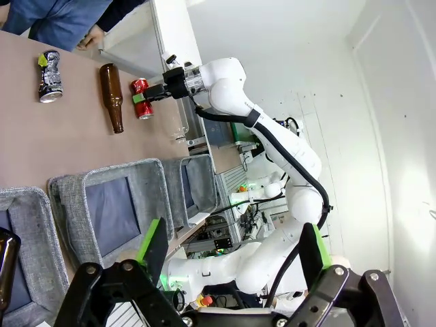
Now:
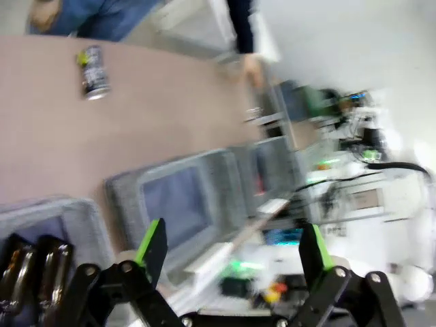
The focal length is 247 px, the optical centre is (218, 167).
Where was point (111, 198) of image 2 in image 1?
[54, 198]
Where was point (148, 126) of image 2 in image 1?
[89, 134]
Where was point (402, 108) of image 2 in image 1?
[322, 137]
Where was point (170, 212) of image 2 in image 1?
[106, 217]
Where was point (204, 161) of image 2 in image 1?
[139, 171]
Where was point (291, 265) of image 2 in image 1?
[219, 278]
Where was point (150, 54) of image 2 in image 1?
[96, 67]
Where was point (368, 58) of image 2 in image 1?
[293, 90]
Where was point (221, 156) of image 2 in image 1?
[156, 166]
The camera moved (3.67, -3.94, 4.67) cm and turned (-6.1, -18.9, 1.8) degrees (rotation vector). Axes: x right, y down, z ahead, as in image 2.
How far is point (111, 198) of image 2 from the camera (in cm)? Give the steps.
Match in image 1: (54, 198)
Lens distortion: too large to triangulate
Depth by eye ≈ 42.7 cm
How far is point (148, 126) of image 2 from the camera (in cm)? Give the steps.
Match in image 1: (89, 134)
Lens distortion: too large to triangulate
Depth by eye ≈ 55.1 cm
